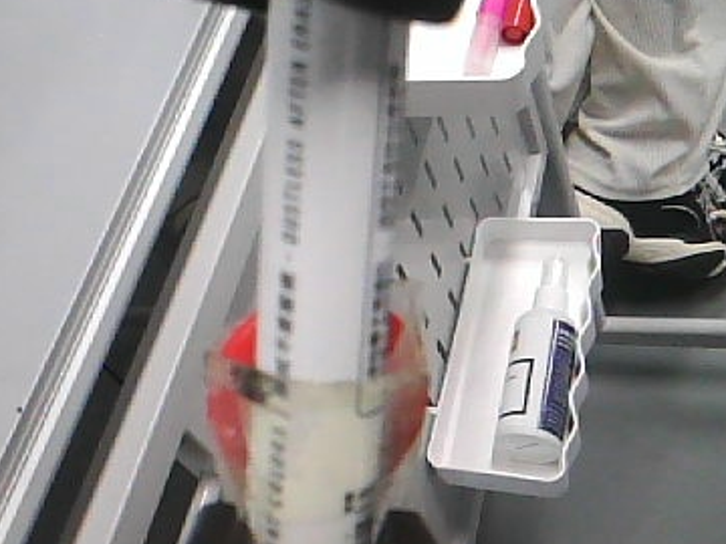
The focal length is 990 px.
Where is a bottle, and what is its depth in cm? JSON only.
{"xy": [543, 349], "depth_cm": 62.5}
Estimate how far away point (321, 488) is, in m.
0.11
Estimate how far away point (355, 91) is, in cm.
9.5
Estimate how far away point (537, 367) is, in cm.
61.7
